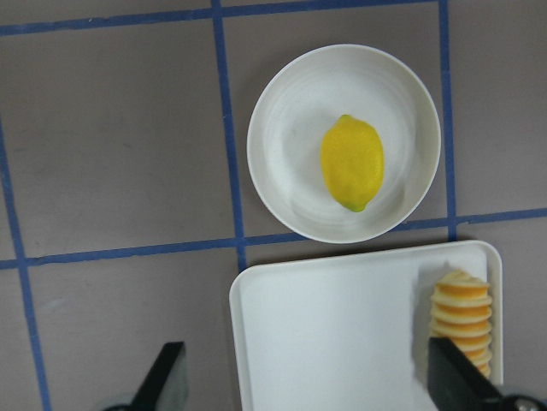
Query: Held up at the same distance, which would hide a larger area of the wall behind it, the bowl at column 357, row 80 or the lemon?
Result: the bowl
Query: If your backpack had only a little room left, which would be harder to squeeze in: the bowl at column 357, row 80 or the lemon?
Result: the bowl
